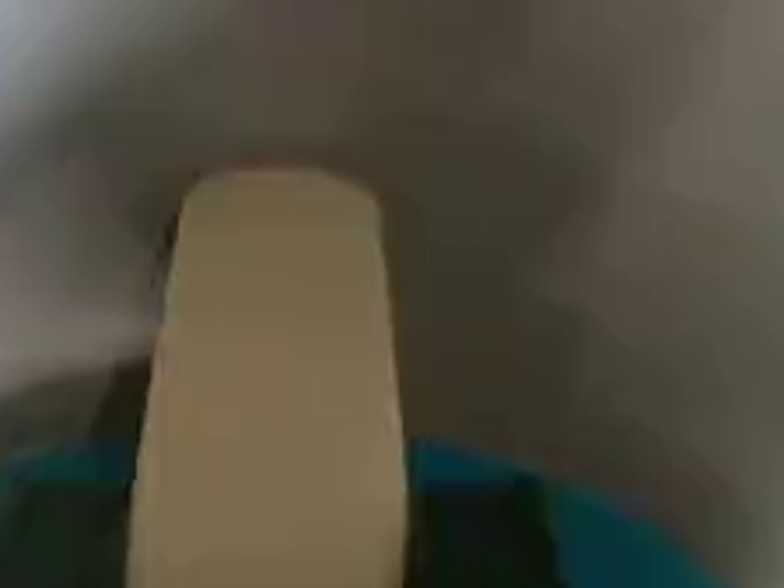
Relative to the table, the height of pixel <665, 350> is 0 mm.
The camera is 184 mm above the table.
